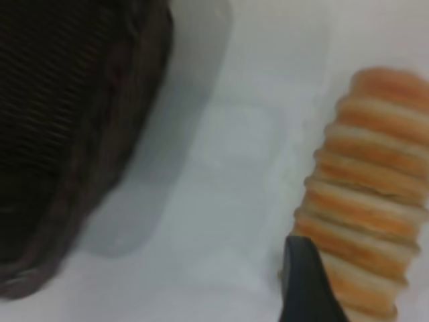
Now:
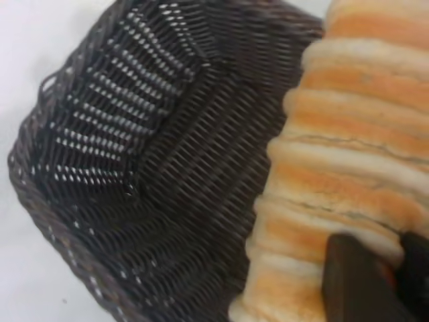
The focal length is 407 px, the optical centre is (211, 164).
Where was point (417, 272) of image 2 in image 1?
on the gripper
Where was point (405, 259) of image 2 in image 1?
on the gripper
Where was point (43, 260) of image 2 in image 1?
out of view
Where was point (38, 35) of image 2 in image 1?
out of view
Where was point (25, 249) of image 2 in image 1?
out of view
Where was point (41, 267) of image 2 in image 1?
out of view
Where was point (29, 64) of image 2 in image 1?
out of view
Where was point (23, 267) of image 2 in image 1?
out of view
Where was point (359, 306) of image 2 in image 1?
on the gripper
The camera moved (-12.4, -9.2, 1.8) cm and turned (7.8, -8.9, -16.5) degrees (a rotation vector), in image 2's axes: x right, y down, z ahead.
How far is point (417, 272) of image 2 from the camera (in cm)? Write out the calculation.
In image 1: it moves with the camera, so can't triangulate
Depth by eye ~ 11.1 cm
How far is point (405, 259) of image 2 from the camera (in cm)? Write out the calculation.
In image 1: it moves with the camera, so can't triangulate
Depth by eye ~ 11.5 cm
